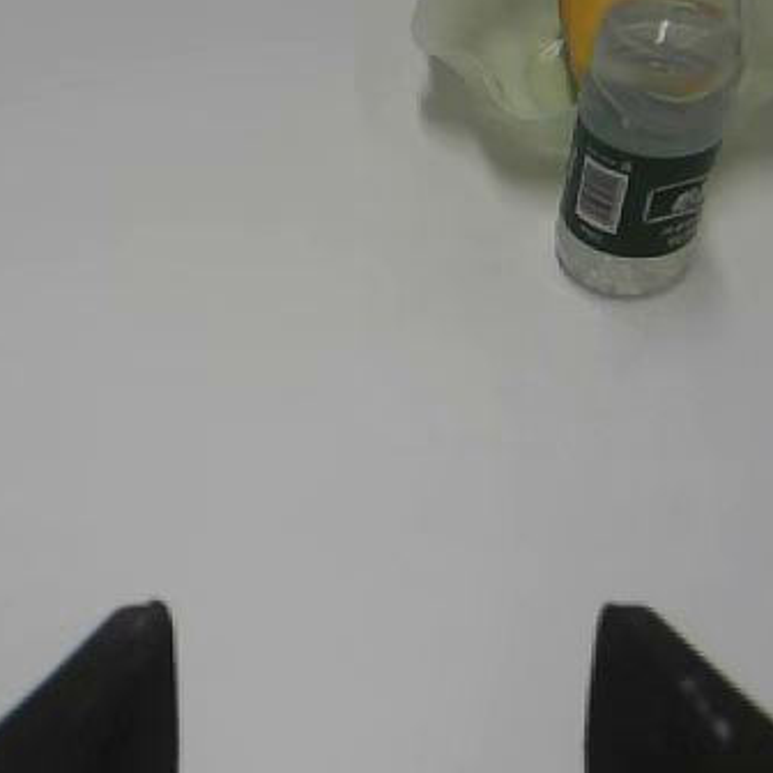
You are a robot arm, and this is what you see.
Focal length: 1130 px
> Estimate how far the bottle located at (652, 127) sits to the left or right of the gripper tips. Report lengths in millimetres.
That's 106 millimetres to the right.
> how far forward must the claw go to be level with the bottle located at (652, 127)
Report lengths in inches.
Approximately 13.1 inches.
